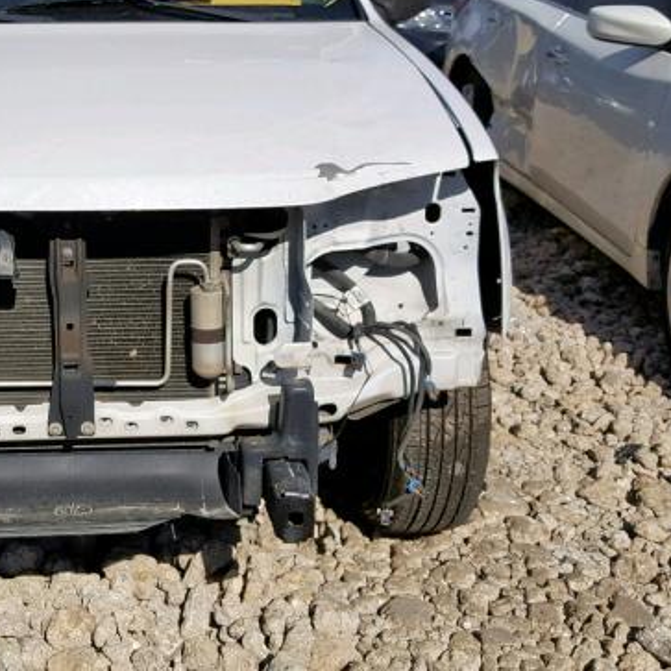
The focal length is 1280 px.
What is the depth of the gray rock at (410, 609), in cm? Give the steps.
Edge pixels: (384, 603), (433, 617)
Real size ≈ 13.4 cm
Size in pixels = sqrt((433 - 384)^2 + (617 - 603)^2) = 51 px
Distance from the camera = focal length * real size / size in pixels = 1280 * 13.4 / 51 = 336.3 cm
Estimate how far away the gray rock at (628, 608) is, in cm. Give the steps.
Edge pixels: (611, 598), (650, 624)
Real size ≈ 11.8 cm
Size in pixels = sqrt((650 - 611)^2 + (624 - 598)^2) = 47 px
Distance from the camera = focal length * real size / size in pixels = 1280 * 11.8 / 47 = 321.4 cm
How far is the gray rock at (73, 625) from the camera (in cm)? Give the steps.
Edge pixels: (45, 627), (95, 627)
Real size ≈ 12.7 cm
Size in pixels = 95 - 45 = 50 px
Distance from the camera = focal length * real size / size in pixels = 1280 * 12.7 / 50 = 325.1 cm
